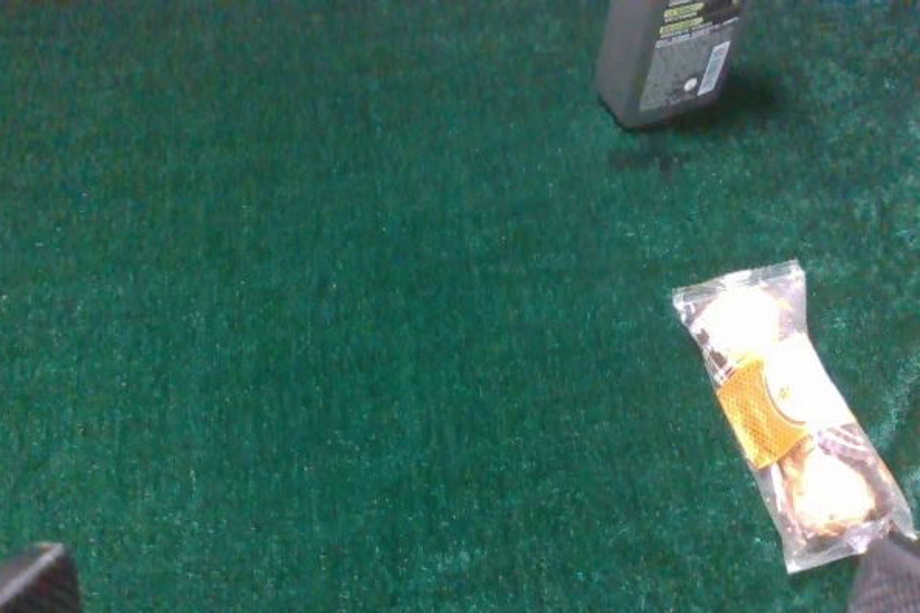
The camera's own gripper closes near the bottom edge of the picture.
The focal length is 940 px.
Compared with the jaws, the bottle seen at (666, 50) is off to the right.
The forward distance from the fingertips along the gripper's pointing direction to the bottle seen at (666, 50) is 15.9 in.
